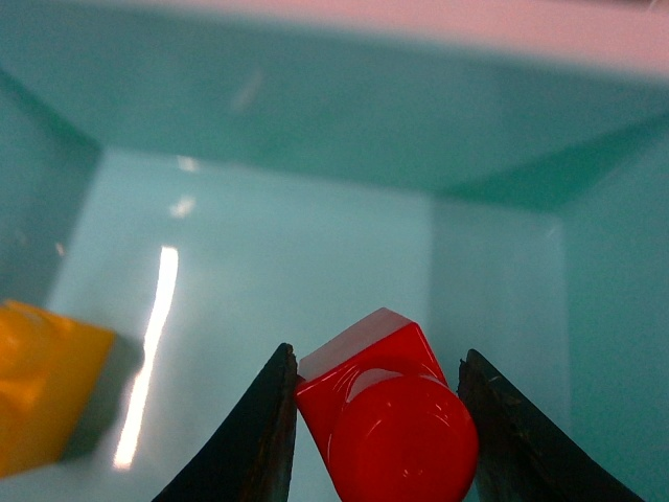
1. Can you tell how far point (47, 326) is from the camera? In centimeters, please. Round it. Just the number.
16
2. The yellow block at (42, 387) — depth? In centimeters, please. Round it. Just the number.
16
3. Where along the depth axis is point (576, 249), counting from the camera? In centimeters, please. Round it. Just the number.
21
